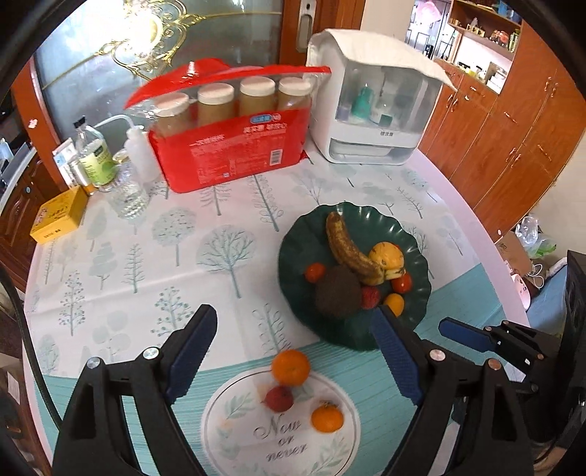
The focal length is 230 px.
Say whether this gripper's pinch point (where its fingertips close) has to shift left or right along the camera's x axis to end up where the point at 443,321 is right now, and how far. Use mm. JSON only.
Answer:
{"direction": "right", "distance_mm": 137}

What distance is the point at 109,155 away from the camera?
13.94 inches

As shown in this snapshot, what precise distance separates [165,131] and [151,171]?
0.176 metres

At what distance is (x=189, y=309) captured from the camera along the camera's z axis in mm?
286

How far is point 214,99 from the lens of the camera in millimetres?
264

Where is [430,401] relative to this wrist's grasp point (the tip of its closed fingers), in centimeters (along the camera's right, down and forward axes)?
(4.3, 1.3, -8.2)

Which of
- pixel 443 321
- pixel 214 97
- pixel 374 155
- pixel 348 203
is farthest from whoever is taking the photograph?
pixel 374 155

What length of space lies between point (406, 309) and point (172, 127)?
438 mm

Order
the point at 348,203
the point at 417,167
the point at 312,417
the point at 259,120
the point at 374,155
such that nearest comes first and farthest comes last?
the point at 312,417, the point at 259,120, the point at 348,203, the point at 374,155, the point at 417,167

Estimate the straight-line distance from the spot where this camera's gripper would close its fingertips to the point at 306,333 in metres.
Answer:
0.175

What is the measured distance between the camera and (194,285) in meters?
0.306

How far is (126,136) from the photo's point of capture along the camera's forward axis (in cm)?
38.3

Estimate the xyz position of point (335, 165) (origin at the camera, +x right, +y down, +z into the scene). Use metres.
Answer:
(0.099, -0.186, 0.475)

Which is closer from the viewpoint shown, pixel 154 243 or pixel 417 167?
pixel 154 243

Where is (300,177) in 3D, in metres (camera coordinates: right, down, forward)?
(0.018, -0.144, 0.443)

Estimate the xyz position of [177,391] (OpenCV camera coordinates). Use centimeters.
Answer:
(-4.2, 5.3, 6.3)

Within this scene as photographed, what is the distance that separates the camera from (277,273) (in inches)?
11.89

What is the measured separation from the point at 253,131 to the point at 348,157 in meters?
0.238

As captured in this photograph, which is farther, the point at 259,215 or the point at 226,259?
the point at 259,215

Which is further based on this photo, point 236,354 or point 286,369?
point 236,354

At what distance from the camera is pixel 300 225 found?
34.7 centimetres

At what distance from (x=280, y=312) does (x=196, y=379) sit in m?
0.150

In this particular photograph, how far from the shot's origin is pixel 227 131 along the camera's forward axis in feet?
1.029

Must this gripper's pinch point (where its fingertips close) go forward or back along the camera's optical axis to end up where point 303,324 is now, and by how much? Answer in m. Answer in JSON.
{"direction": "forward", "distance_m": 0.161}

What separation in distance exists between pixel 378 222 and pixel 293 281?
185mm

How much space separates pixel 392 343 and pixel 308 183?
1.268 feet

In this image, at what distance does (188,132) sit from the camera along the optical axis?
281 mm
